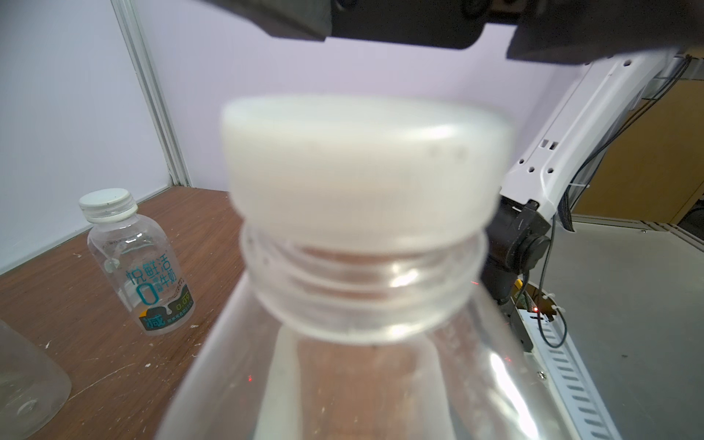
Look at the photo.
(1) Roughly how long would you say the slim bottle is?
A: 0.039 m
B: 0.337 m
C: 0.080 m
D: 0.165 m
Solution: D
